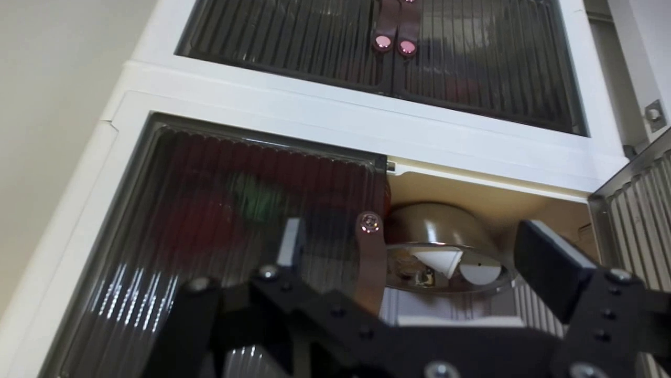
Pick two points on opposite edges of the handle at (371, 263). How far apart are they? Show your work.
True size: about 1.9 cm
Edges: (359, 263), (386, 264)
Size in the image = sqrt((386 - 359)^2 + (264 - 263)^2) = 27 px
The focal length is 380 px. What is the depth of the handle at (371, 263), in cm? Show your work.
Distance from the camera = focal length * true size / size in the image = 380 * 1.9 / 27 = 26.7 cm
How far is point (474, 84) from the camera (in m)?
0.378
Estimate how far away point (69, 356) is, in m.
0.236
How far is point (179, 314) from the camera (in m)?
0.095
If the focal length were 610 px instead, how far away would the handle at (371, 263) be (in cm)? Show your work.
Distance from the camera = focal length * true size / size in the image = 610 * 1.9 / 27 = 42.9 cm
